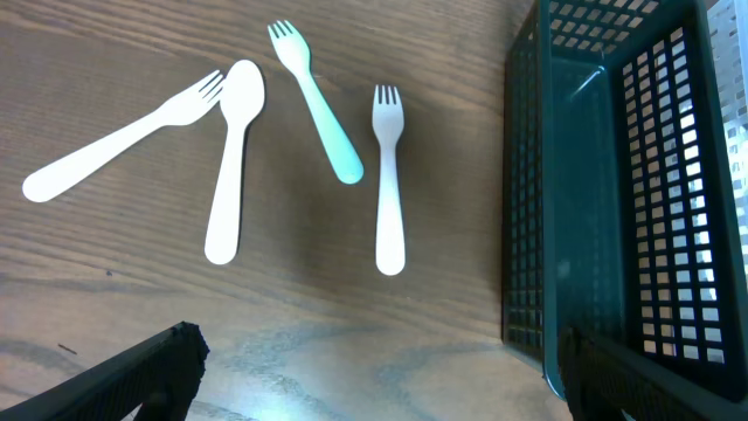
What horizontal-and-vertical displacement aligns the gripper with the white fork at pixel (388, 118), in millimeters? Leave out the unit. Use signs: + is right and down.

+10, -2

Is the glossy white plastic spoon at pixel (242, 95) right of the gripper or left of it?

left

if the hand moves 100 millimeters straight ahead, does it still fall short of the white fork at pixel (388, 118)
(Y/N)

Y

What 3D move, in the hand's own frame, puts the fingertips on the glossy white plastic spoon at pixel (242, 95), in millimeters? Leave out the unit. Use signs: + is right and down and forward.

-108, -22, +243

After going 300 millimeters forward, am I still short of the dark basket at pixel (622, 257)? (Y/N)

N

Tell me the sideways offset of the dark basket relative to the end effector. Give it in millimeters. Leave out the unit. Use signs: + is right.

+203

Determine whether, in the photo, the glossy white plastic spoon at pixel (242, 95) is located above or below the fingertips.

above

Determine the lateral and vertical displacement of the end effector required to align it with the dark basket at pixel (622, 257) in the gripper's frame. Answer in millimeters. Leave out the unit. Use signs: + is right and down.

+203, +99

